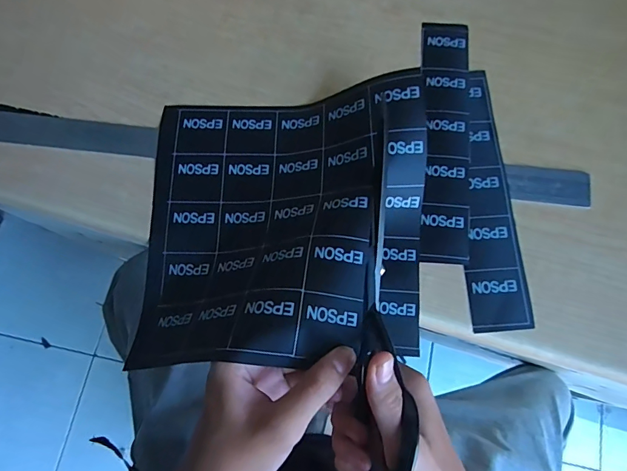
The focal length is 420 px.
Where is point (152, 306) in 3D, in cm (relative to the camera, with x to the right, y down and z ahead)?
(-11.9, 5.2, 30.9)

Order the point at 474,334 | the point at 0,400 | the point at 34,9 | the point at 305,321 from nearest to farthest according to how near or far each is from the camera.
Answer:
1. the point at 305,321
2. the point at 474,334
3. the point at 34,9
4. the point at 0,400

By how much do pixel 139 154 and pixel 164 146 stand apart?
2.1 cm

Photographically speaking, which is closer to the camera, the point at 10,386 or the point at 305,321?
the point at 305,321

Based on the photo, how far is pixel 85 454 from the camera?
994 millimetres

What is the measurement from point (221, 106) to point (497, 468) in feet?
1.574

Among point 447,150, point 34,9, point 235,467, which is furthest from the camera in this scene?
point 34,9

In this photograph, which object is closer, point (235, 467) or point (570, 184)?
point (235, 467)

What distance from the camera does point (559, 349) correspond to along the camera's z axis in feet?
0.952

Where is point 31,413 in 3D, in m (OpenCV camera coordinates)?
(-0.755, 0.474, 1.117)

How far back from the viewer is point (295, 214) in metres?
0.305

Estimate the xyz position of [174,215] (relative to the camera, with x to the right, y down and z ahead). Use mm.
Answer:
(-107, -15, 322)

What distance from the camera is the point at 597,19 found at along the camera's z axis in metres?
0.364

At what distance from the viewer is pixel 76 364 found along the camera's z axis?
1158 mm

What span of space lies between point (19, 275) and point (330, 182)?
112.2 cm

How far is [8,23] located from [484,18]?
413 mm

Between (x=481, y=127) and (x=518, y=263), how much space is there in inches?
4.45

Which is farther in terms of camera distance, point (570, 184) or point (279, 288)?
point (570, 184)

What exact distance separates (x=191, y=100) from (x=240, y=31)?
0.254 ft

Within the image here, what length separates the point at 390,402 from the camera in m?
0.224

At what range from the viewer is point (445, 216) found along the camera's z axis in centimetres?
31.6

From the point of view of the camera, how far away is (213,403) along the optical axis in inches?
9.38

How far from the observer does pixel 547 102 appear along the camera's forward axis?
0.343 metres
